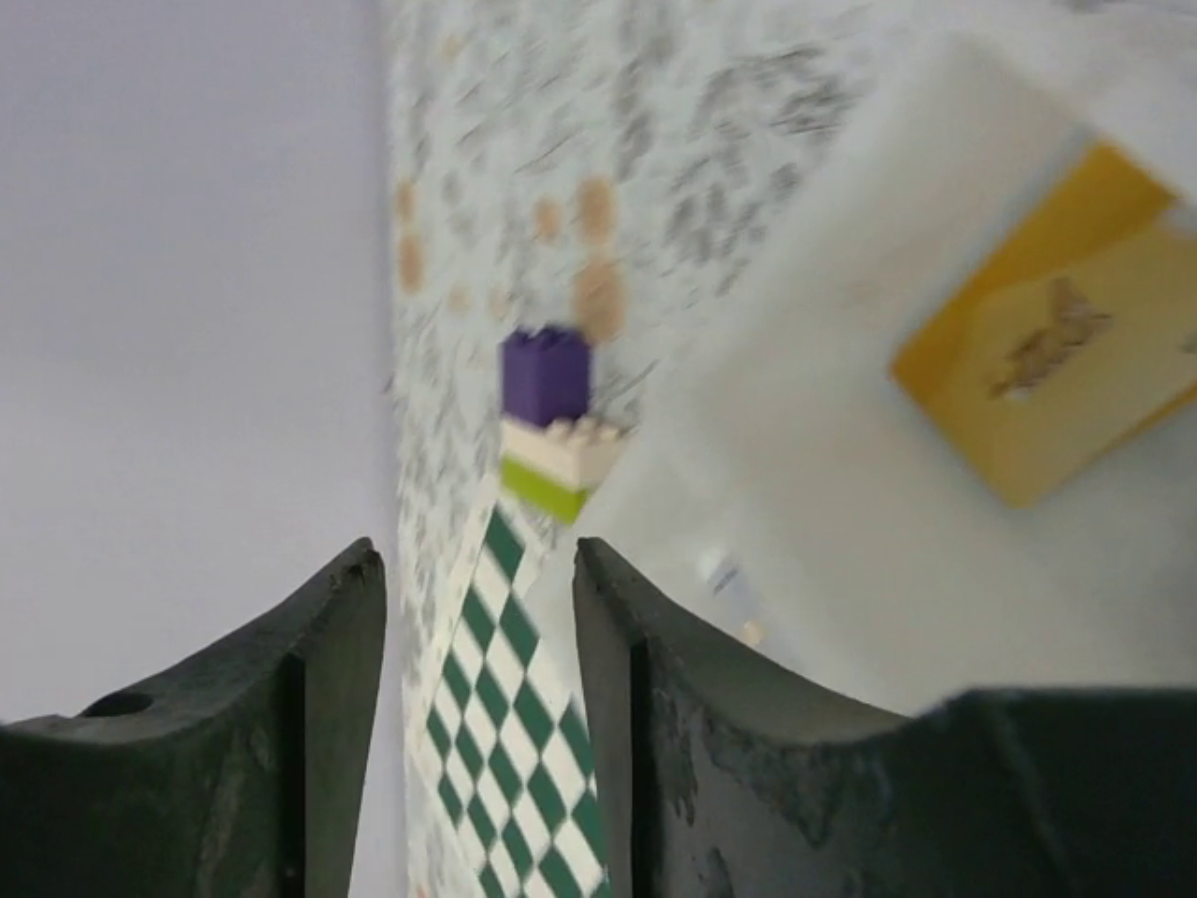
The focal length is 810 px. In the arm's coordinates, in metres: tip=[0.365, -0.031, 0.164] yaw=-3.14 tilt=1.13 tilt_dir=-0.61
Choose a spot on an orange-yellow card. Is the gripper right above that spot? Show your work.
Orange-yellow card: at (1106, 318)
Where the gripper would land: (840, 464)
Gap right in the picture ≈ 0.026 m
Gap up in the picture ≈ 0.034 m
Picture right, in the arm's axes = (cos(yaw), sin(yaw)) = (cos(-3.14), sin(-3.14)) = (-1.000, -0.002)
Picture up, in the arm's axes = (-sin(yaw), cos(yaw)) = (0.002, -1.000)
Move = gap right × picture right + gap up × picture up = 0.026 × (-1.000, -0.002) + 0.034 × (0.002, -1.000) = (-0.026, -0.034) m
Target = tip + move = (0.365, -0.031) + (-0.026, -0.034) = (0.339, -0.065) m
Distance to move = √((-0.026)² + (-0.034)²) = 0.043 m
Lined up (within 0.02 m)? 0.043 ≥ 0.02, so no
